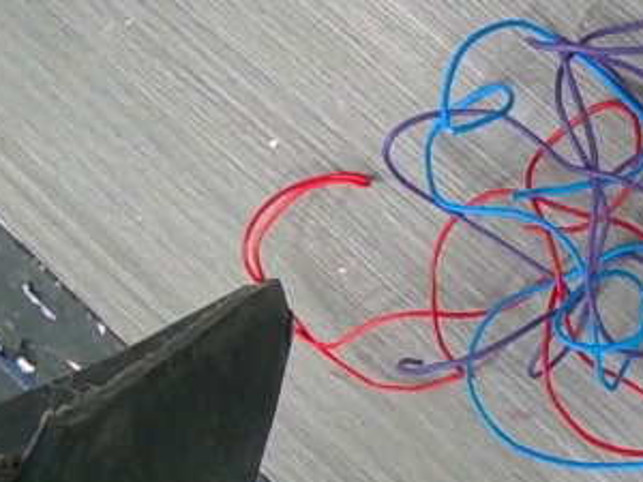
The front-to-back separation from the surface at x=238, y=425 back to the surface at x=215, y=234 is 22.6 cm.
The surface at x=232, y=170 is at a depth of 34.7 cm.
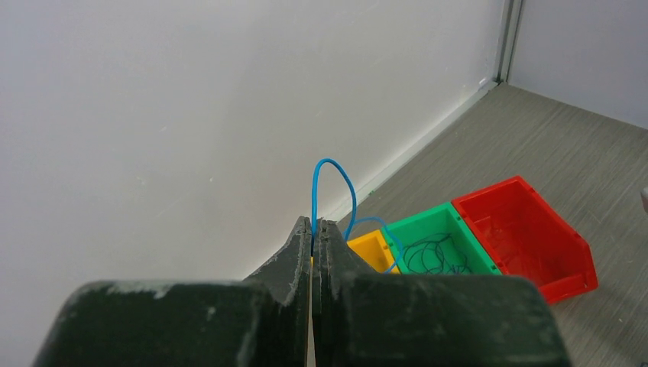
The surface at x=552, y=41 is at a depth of 68.8 cm.
